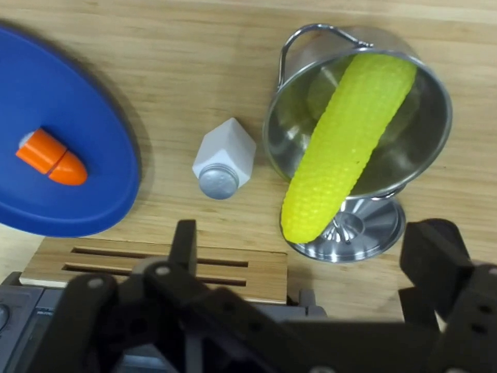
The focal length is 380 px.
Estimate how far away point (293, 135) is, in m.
0.30
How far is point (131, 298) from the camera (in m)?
0.11
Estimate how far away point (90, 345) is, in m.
0.09
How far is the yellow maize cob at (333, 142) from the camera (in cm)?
25.7
